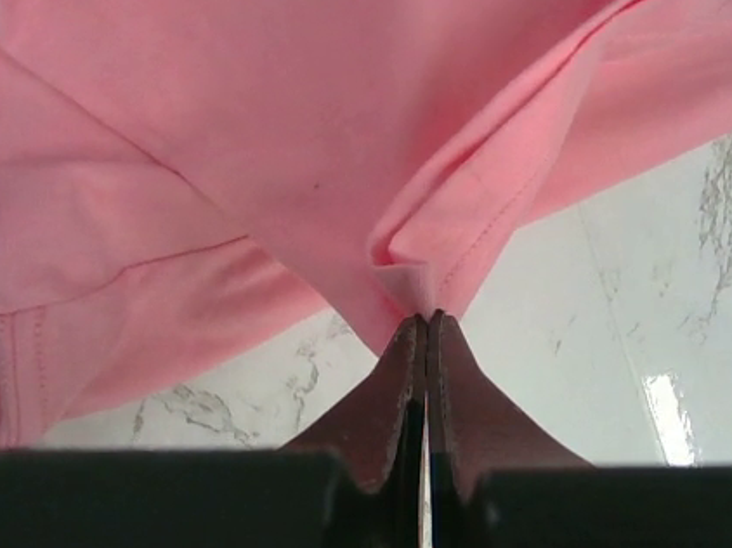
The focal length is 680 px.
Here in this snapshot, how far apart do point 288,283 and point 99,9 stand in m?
0.09

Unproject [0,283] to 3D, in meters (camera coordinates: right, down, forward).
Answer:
(-0.082, 0.002, 0.162)

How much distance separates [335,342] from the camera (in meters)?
0.22

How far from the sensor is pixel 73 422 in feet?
0.67

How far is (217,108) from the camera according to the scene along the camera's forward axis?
19.3 cm

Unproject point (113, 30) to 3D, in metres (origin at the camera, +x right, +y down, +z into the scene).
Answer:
(-0.066, -0.064, 0.183)

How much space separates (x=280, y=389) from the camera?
0.722ft

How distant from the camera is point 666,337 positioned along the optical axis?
265mm

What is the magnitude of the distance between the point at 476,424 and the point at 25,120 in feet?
0.49

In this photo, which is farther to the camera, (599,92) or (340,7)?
(599,92)

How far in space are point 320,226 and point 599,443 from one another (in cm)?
14.8

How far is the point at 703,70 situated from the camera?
0.24 m

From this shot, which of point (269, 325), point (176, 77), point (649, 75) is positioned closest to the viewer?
point (176, 77)

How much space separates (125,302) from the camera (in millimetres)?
193

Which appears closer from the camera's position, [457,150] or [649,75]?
[457,150]

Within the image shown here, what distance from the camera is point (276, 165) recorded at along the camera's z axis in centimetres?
19.8

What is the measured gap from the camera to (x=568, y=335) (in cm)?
25.0

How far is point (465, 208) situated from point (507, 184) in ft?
0.04

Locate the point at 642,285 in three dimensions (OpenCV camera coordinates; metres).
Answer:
(0.108, 0.004, 0.256)

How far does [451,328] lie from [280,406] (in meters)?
0.10

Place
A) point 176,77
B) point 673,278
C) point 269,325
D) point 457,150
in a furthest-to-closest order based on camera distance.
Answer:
1. point 673,278
2. point 269,325
3. point 176,77
4. point 457,150

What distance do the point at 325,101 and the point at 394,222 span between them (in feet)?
0.19

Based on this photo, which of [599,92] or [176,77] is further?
[599,92]
